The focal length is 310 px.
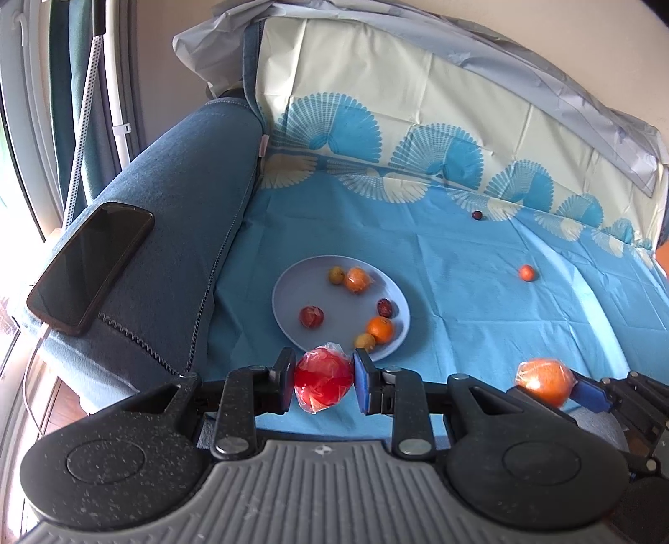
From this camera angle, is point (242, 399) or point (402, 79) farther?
point (402, 79)

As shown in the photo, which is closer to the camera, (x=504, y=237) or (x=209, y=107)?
(x=209, y=107)

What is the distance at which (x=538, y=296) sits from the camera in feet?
1.775

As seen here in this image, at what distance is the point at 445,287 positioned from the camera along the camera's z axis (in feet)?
1.713

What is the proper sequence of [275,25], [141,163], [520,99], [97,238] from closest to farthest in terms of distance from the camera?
[97,238] → [141,163] → [275,25] → [520,99]

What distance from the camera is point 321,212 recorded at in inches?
24.41

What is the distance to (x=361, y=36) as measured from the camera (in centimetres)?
55.1

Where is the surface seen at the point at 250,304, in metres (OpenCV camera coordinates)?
(-0.106, 0.034, 0.429)

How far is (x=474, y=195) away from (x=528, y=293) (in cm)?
33.4

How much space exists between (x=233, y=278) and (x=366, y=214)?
317 mm

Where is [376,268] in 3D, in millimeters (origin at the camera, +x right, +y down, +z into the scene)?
(81, -17, 494)

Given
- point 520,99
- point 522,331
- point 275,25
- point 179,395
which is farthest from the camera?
point 520,99

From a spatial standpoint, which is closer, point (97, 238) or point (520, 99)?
point (97, 238)

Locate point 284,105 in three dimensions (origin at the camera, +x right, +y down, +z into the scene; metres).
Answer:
(-0.097, -0.404, 0.640)

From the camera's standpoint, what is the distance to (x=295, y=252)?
52.6cm

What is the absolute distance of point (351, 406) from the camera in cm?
35.0

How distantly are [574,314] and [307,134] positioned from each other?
0.739 metres

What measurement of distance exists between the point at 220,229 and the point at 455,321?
39.5cm

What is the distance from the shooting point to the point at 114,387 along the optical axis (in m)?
0.222

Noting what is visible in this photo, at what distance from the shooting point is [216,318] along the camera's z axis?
40.3 centimetres

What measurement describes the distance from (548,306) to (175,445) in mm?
683

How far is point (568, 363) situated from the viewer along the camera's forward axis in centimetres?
42.4

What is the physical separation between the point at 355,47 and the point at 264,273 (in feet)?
1.814
